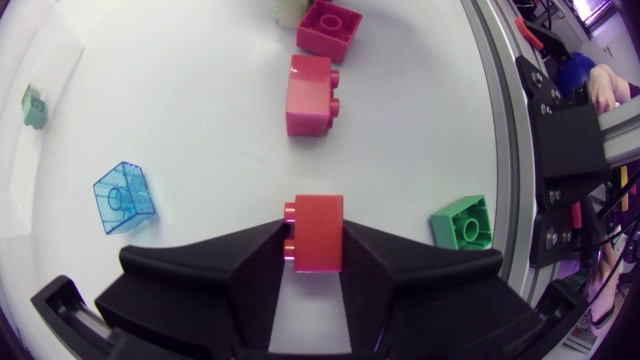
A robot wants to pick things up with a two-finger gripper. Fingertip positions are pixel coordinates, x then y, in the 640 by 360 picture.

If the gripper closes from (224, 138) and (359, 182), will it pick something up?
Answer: No

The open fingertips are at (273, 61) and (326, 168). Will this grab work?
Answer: Yes

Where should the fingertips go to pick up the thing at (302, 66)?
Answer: [[267, 104], [351, 109]]

